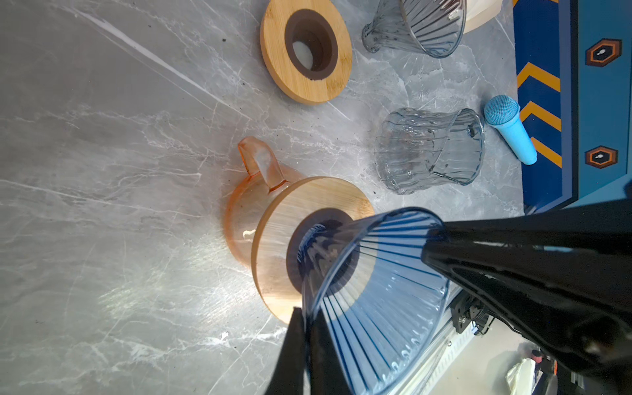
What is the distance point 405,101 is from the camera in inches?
12.81

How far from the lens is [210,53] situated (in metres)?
0.200

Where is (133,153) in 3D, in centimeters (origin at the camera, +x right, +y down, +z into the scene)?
(-14.1, -3.0, 17.9)

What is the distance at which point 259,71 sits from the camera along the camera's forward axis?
0.222 m

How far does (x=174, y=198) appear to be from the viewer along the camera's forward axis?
0.640 ft

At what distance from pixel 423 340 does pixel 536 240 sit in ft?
0.249

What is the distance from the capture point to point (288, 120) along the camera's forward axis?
0.240 metres

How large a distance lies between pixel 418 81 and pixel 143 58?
1.130 feet

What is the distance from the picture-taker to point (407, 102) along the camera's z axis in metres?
0.328

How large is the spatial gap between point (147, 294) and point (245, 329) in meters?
0.100

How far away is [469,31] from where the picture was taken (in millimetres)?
391

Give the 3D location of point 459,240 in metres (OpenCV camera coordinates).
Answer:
(0.078, 0.023, 0.114)

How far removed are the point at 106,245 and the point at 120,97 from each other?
0.358 ft

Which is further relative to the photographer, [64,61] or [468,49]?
[468,49]

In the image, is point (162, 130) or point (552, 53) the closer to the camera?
point (162, 130)

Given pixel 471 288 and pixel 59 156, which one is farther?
pixel 59 156

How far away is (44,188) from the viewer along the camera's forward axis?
0.157m

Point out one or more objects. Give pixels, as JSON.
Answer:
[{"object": "orange glass mug", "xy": [246, 211]}, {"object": "wooden ring", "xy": [284, 219]}, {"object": "grey glass dripper", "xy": [420, 24]}, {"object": "clear ribbed cup", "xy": [430, 150]}]
